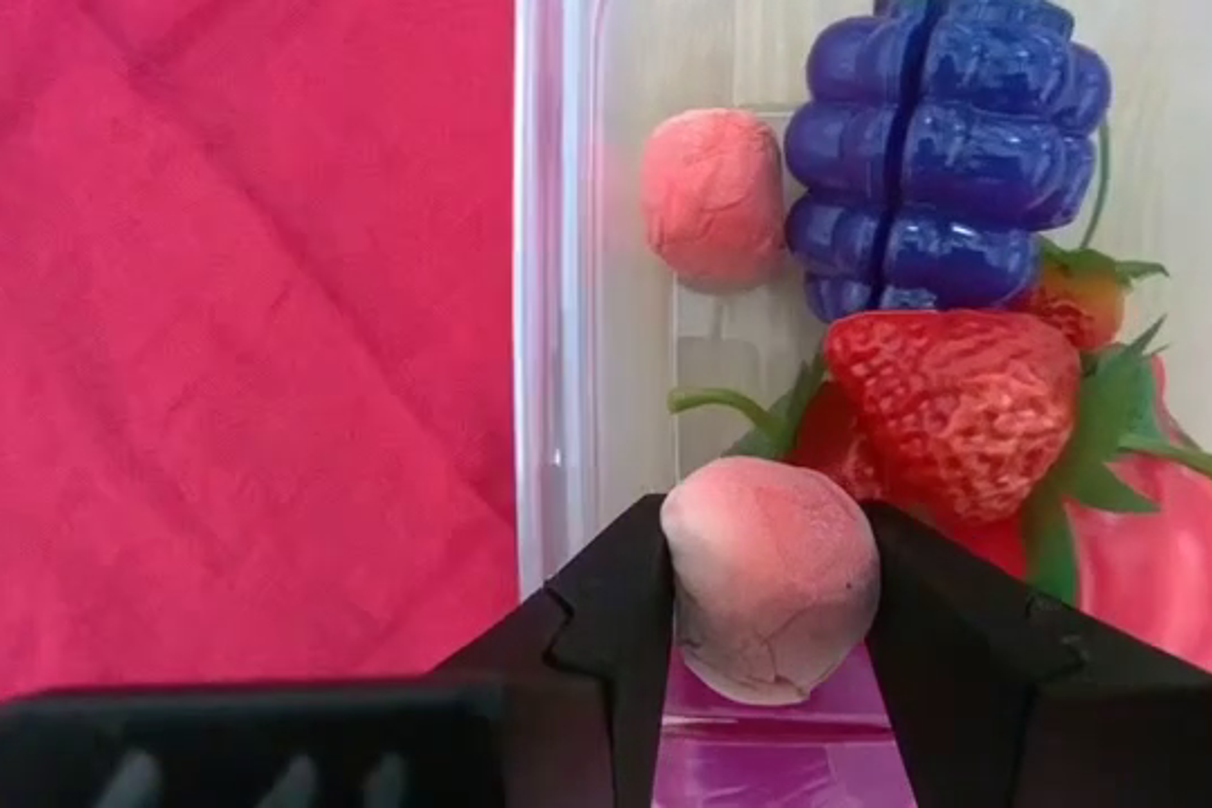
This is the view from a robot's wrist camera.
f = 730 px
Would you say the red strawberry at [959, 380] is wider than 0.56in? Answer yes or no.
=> Yes
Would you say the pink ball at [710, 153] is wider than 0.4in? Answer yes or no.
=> Yes
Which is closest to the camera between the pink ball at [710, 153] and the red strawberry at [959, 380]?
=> I'd say the red strawberry.
